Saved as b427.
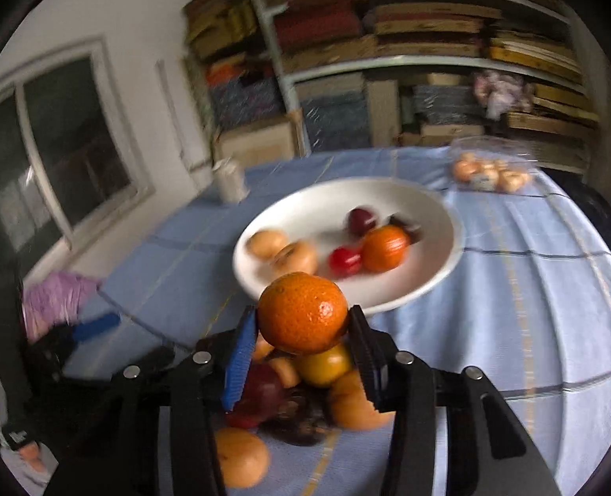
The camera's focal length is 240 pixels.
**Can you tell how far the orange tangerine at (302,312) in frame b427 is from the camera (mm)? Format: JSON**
{"answer_mm": 105}

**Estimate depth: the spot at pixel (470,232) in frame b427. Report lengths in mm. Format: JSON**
{"answer_mm": 253}

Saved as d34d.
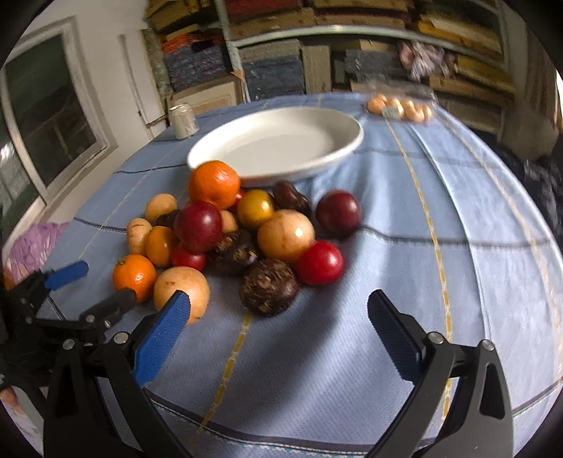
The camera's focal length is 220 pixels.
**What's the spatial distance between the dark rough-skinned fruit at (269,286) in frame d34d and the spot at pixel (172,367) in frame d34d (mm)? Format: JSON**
{"answer_mm": 100}

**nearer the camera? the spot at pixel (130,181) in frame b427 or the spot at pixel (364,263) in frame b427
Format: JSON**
{"answer": "spot at pixel (364,263) in frame b427"}

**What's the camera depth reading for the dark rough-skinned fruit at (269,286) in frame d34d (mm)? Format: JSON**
{"answer_mm": 140}

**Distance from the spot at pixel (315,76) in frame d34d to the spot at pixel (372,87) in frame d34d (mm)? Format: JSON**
{"answer_mm": 952}

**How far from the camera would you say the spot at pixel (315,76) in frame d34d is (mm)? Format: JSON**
{"answer_mm": 1090}

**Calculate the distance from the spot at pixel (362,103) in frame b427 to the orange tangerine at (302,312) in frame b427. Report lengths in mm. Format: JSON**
{"answer_mm": 1344}

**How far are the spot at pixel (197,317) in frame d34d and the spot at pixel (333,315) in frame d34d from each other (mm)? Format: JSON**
{"answer_mm": 95}

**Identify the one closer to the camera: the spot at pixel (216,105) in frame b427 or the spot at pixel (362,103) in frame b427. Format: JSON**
{"answer": "spot at pixel (362,103) in frame b427"}

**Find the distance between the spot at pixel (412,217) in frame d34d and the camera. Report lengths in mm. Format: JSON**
{"answer_mm": 183}

